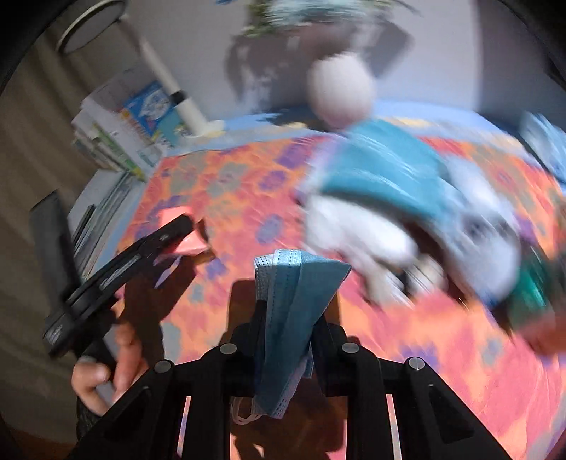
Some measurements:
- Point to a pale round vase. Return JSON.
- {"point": [339, 88]}
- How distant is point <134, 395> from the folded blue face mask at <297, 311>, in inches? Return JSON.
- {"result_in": 2.9}
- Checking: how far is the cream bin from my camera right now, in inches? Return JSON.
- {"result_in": null}
